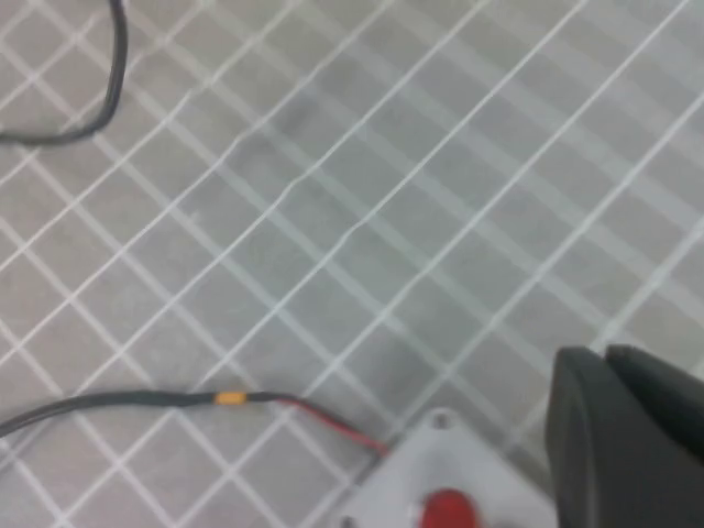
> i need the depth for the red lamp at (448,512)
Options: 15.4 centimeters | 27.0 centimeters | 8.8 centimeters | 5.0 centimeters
27.0 centimeters
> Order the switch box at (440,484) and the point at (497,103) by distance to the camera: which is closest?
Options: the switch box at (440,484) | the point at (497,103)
the switch box at (440,484)
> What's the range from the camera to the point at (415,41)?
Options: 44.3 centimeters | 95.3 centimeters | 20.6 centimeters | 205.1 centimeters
44.3 centimeters
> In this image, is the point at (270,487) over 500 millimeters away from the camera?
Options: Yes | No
No
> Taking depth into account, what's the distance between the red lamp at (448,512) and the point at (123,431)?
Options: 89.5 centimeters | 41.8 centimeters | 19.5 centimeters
19.5 centimeters
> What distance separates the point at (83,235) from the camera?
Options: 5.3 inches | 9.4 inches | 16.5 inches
16.5 inches
